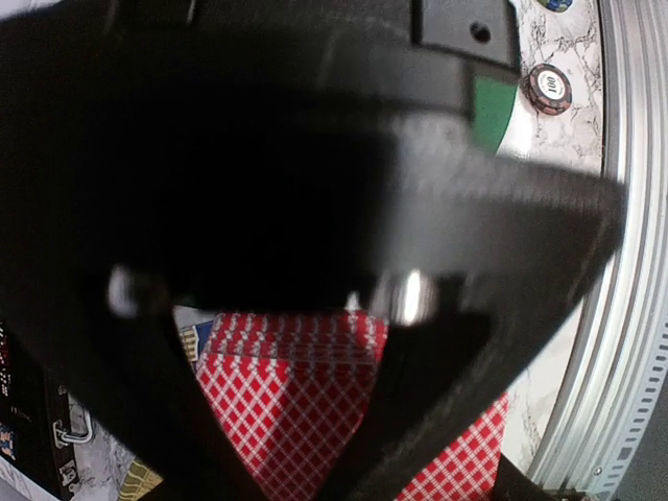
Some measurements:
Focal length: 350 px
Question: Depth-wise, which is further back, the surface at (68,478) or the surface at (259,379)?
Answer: The surface at (68,478) is more distant.

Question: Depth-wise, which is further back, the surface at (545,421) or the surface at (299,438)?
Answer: The surface at (545,421) is more distant.

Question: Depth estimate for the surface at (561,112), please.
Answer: 8.9 inches.

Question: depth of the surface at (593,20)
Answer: The camera is 8.9 inches from the surface at (593,20).

